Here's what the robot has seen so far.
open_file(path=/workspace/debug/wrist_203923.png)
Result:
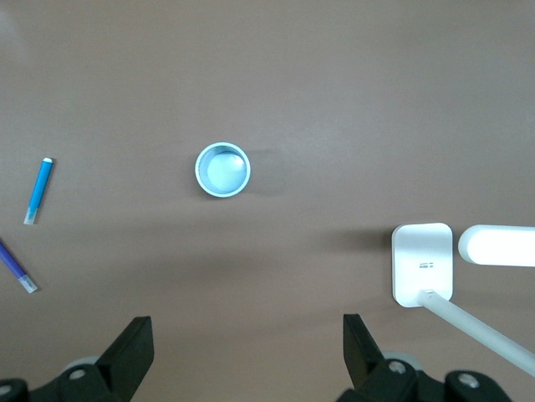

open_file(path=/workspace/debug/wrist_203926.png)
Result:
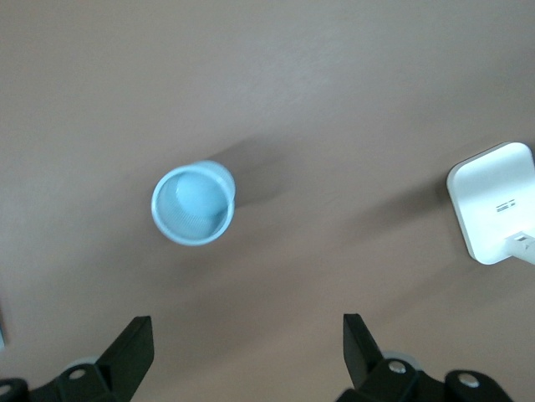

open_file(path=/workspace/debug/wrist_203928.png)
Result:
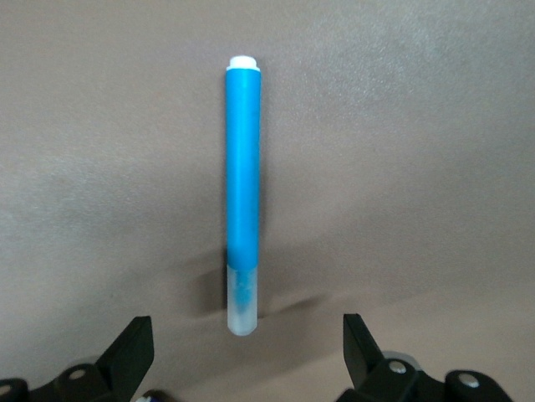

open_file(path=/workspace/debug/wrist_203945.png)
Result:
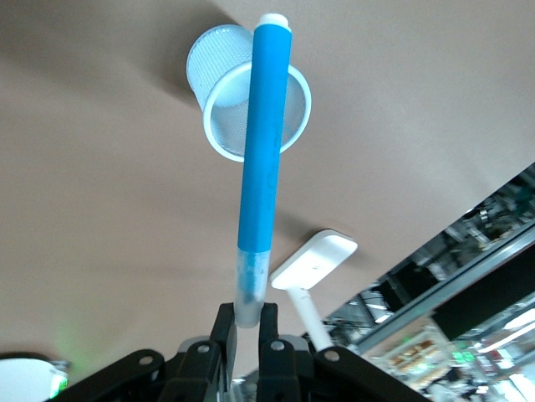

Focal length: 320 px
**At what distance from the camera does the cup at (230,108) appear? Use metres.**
roughly 0.335 m

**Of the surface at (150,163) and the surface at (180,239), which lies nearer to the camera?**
the surface at (150,163)

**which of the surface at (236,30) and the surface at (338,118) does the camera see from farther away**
the surface at (338,118)

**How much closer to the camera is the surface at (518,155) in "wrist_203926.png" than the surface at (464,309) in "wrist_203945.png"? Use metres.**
0.841 m

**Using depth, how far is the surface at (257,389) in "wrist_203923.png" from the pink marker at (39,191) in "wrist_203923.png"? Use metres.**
roughly 0.585 m

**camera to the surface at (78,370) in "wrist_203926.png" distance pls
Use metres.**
roughly 0.105 m

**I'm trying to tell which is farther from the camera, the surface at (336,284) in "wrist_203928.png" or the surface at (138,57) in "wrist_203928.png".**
the surface at (336,284) in "wrist_203928.png"

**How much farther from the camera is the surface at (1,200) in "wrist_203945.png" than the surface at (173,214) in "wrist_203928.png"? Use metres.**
0.170 m

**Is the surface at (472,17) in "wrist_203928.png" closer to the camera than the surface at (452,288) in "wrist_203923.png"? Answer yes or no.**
yes

